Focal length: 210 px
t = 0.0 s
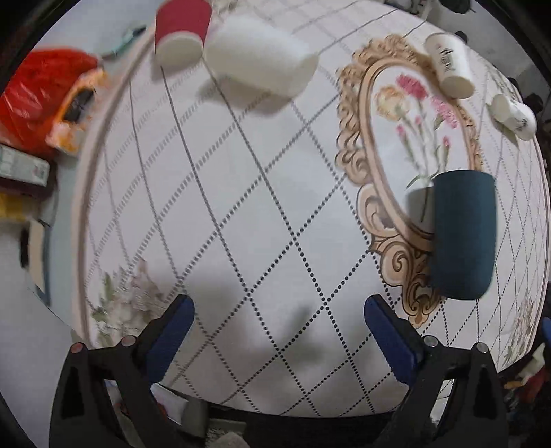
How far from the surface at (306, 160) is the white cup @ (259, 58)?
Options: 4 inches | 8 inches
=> 4 inches
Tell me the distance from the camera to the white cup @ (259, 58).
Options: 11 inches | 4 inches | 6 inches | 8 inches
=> 6 inches
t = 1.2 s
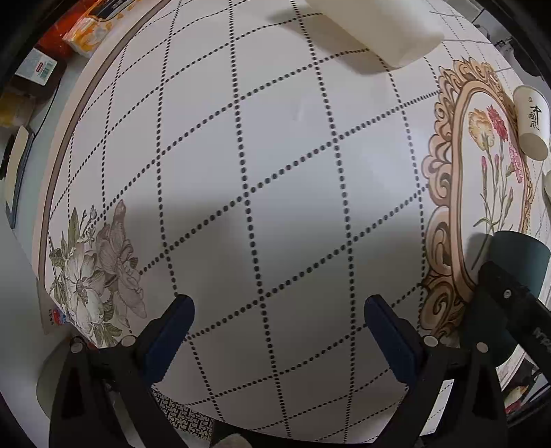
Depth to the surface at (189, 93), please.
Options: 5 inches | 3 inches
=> 5 inches
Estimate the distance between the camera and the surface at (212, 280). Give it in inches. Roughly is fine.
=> 5 inches
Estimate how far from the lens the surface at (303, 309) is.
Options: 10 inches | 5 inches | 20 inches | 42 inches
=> 5 inches
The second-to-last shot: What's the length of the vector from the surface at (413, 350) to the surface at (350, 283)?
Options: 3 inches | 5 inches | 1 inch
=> 5 inches
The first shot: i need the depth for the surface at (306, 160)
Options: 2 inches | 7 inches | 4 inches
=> 7 inches
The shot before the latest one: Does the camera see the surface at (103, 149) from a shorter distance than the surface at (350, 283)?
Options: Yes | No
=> No
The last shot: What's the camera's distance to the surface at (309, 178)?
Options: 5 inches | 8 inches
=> 5 inches
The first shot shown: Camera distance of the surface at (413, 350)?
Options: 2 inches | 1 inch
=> 2 inches
